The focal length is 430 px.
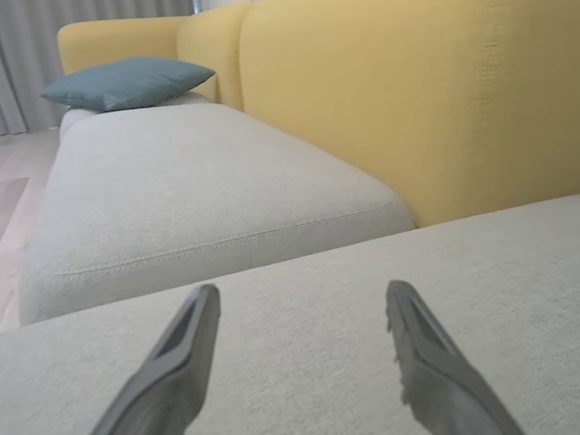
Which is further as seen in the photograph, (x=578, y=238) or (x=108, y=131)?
(x=108, y=131)

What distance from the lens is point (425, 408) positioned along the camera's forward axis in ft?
0.250

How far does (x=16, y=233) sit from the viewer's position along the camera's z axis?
1.453 metres

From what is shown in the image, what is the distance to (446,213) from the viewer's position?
0.657 metres

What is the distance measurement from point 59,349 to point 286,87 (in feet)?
3.177

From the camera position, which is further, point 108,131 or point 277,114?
point 277,114

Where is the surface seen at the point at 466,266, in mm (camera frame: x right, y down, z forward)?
(152, 42, 359)

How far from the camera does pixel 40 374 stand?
273mm

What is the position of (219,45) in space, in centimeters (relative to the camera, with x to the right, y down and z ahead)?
(-26.6, -64.5, 167.1)

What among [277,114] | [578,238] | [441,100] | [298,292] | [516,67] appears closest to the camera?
[298,292]

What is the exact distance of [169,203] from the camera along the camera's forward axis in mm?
602

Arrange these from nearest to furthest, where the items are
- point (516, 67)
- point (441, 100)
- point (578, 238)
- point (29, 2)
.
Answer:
point (578, 238) < point (516, 67) < point (441, 100) < point (29, 2)

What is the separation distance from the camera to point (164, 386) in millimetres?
71

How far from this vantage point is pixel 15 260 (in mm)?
1265

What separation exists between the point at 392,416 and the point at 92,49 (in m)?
2.782

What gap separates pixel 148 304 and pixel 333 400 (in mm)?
199

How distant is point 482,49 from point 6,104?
3479 mm

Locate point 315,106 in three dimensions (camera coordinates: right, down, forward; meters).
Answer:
(0.059, -0.253, 1.000)

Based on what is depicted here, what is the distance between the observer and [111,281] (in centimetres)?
49.8

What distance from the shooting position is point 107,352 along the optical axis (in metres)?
0.290

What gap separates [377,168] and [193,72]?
44.22 inches

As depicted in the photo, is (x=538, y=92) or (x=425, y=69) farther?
(x=425, y=69)

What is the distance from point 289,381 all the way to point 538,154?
556 millimetres
